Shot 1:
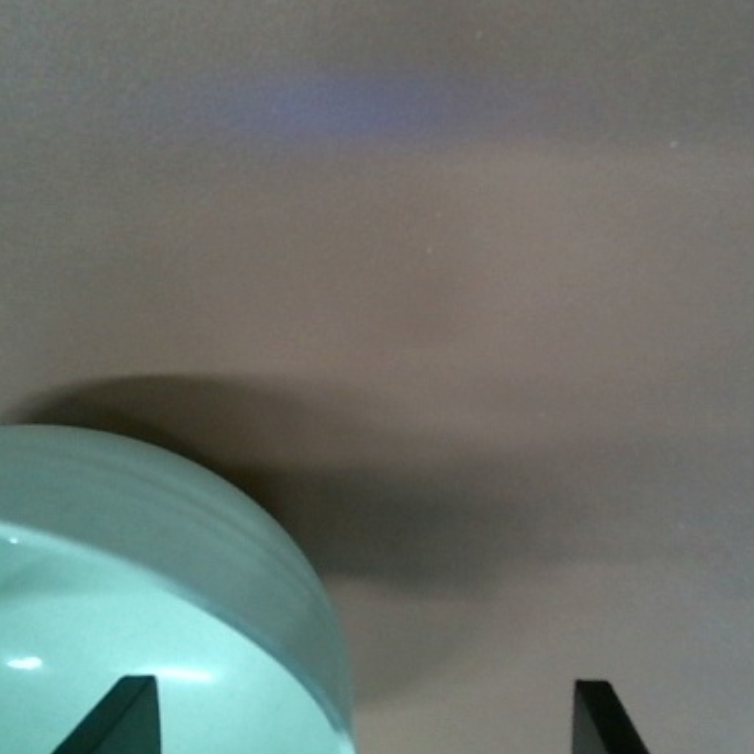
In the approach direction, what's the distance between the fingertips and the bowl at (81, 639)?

roughly 0.04 m

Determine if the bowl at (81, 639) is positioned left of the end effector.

yes

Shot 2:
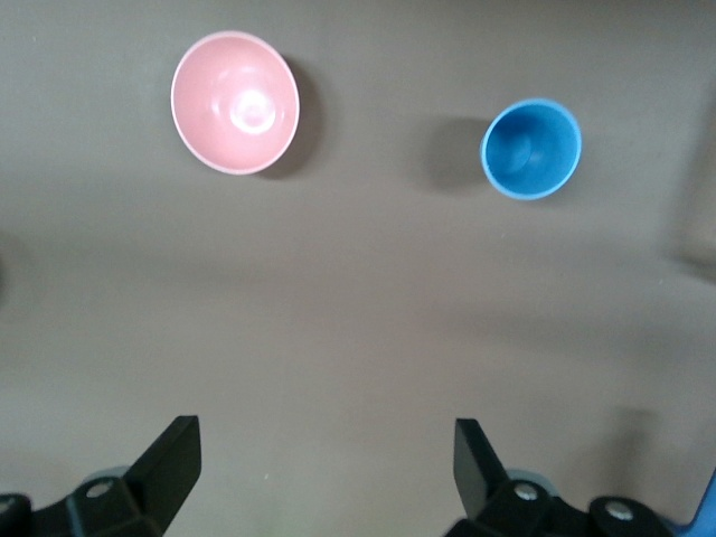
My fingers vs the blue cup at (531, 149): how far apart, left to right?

right by 0.20 m

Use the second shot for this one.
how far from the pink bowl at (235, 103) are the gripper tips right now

roughly 0.43 m

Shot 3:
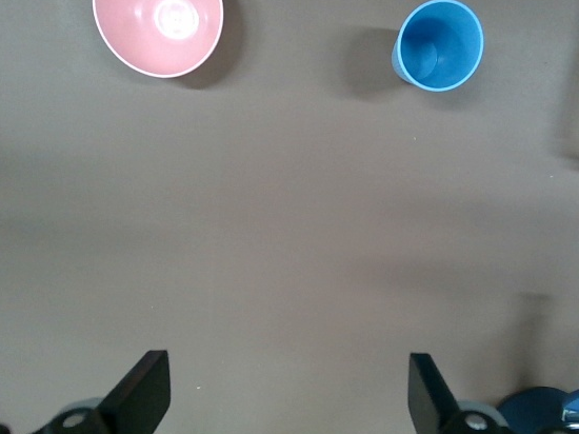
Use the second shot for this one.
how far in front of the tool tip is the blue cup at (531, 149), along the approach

roughly 0.32 m

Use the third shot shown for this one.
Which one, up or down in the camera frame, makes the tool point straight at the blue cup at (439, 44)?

up

